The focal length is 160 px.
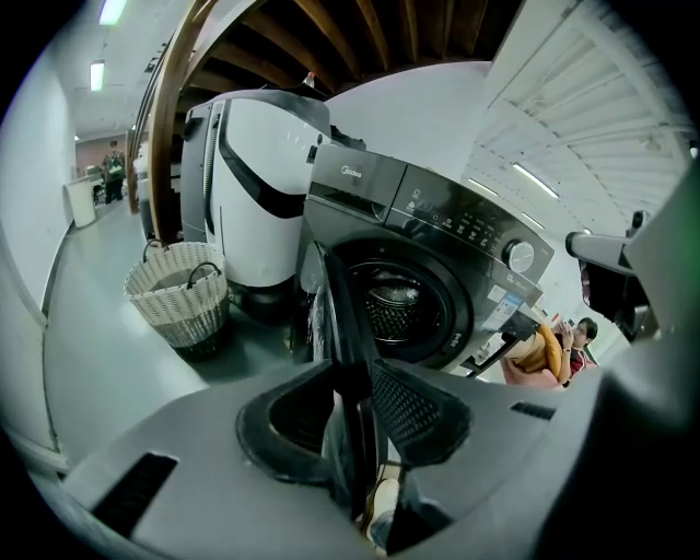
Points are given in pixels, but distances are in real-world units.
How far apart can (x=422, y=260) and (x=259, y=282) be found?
694 millimetres

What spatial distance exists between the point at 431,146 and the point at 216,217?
1.775 meters

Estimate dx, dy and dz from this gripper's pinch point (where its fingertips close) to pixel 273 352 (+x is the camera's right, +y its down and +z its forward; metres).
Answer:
(-0.397, 0.317, 0.638)

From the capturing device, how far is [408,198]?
289 mm

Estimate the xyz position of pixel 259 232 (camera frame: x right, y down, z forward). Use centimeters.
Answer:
(-36.1, -18.6, 59.1)

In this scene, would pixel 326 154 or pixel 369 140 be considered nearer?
pixel 326 154

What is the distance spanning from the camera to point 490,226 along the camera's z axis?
25.5 centimetres

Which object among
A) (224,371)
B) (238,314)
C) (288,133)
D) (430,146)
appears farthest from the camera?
(430,146)

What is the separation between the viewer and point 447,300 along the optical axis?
0.355m

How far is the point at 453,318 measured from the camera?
0.369 metres

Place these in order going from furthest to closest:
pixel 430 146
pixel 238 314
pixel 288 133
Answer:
pixel 430 146
pixel 238 314
pixel 288 133

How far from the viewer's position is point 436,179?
0.848 ft

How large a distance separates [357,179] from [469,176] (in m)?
5.391

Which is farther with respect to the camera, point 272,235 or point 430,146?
point 430,146

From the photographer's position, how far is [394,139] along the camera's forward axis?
4.140 ft

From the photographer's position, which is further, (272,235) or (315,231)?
(272,235)

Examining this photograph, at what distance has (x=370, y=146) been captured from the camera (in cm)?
135.1

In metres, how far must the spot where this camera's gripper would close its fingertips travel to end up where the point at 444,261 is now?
0.292

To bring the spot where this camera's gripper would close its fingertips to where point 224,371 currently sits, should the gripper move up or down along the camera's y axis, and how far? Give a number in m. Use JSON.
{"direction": "down", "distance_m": 0.388}

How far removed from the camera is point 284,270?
2.514ft

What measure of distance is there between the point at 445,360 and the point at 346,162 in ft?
1.931

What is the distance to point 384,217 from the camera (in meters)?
0.321

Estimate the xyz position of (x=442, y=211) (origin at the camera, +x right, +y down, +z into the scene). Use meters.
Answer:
(0.173, -0.129, 0.277)

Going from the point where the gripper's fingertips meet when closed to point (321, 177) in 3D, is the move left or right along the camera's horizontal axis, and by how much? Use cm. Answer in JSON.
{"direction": "left", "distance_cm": 7.6}

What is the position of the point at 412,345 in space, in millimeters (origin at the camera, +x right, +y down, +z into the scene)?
(189, 202, 469)

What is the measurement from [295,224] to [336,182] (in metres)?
0.438

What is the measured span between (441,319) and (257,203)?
0.708m
